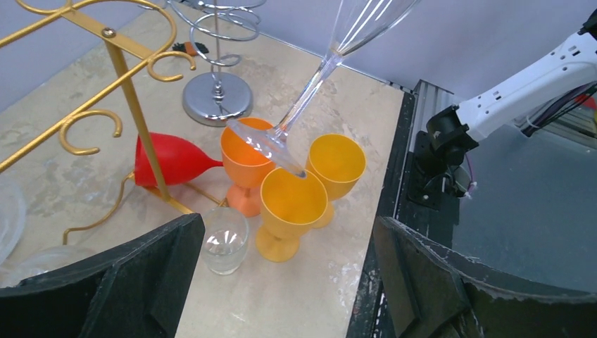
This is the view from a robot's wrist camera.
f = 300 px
Seen from the camera, of the point at 242,308 and the point at 201,89 the further one is the point at 201,89.
The depth at the point at 424,178 is 0.62 metres.
A string stretched from the point at 201,89 to the point at 466,251 would measure 0.62 metres.
Of the point at 457,38 and the point at 466,251, the shallower in depth is the point at 466,251.
The camera sees the point at 243,78 at a depth of 0.71 metres.
Relative to the camera, the point at 555,266 sits at a depth of 0.58 metres.
